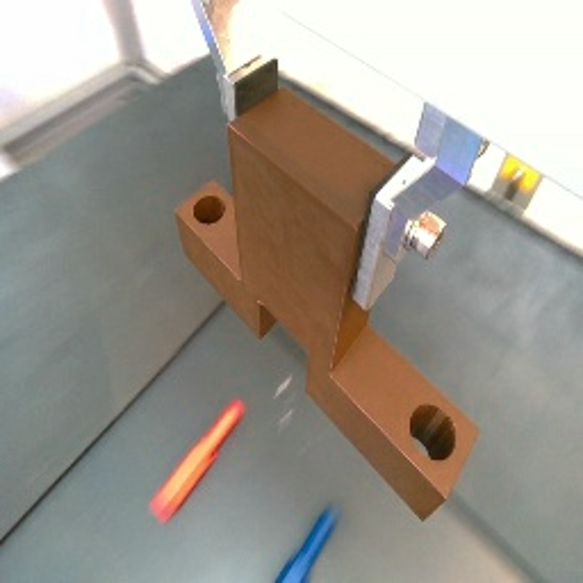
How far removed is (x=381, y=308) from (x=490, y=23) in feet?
1.088

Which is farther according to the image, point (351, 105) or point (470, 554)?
point (351, 105)

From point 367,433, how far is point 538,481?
0.250m

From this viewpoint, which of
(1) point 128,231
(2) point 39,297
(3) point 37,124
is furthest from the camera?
(3) point 37,124

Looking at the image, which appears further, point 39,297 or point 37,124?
point 37,124

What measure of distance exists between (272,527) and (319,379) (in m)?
0.215

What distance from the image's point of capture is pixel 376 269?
4.96 inches

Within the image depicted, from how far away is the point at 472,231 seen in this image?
355 millimetres

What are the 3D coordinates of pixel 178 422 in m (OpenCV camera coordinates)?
(-0.117, 0.106, 0.393)

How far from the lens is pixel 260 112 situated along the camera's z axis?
14.5 cm

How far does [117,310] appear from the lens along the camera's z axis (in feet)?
1.272

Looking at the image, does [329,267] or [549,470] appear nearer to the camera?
[329,267]

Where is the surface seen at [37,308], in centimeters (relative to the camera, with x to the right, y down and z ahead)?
(-24.1, 1.1, 34.4)

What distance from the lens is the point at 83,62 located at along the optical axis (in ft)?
2.508

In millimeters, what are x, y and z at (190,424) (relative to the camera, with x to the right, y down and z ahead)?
(-104, 108, 392)

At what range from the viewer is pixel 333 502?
355 millimetres

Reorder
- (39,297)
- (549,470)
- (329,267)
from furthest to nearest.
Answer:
(39,297)
(549,470)
(329,267)

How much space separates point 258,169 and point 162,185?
31.1cm

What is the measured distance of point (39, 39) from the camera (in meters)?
0.693

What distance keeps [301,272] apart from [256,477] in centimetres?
26.6

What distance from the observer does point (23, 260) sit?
0.336 metres

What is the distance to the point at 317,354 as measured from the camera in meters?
0.171

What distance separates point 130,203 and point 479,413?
0.394 metres
